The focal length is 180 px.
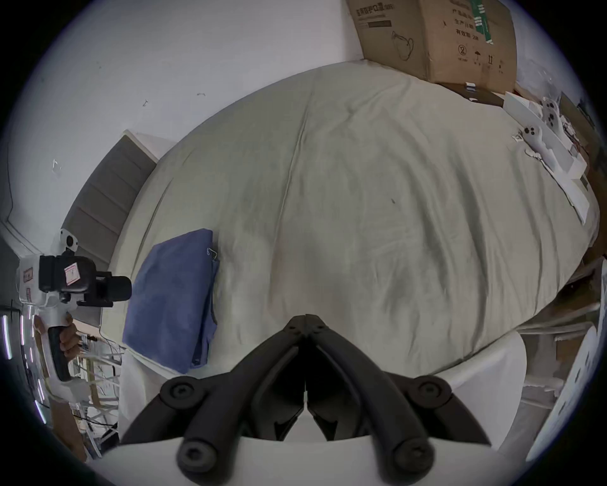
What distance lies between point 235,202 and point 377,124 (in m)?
0.28

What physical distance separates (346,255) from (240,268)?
0.428 ft

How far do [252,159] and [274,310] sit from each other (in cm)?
28.9

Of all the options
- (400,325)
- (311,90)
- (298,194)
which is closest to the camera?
(400,325)

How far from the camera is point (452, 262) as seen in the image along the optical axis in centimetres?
13.3

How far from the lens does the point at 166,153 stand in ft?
2.89

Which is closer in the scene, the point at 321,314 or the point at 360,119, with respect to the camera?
the point at 321,314

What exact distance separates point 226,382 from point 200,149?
692mm

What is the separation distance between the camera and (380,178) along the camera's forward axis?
0.666ft

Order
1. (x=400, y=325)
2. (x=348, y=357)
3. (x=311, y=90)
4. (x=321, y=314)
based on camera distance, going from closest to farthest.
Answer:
(x=348, y=357) → (x=400, y=325) → (x=321, y=314) → (x=311, y=90)

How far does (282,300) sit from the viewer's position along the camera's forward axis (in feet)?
0.59

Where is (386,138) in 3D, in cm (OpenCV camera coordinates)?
(13.0, -16.5, 23.2)

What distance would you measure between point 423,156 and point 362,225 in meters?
0.15

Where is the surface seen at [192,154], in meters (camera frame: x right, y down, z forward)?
(-0.411, -0.326, 0.529)

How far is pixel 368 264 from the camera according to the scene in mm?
165

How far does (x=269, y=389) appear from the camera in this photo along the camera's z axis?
5.3cm

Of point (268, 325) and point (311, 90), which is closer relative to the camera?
point (268, 325)

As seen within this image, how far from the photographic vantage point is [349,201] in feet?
0.67

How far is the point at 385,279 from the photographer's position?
6.03 inches

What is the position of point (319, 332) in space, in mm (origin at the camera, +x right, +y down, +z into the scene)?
(8, 44, 82)

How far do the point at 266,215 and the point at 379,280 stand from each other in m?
0.17

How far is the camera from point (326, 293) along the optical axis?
6.59 inches

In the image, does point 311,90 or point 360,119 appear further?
point 311,90
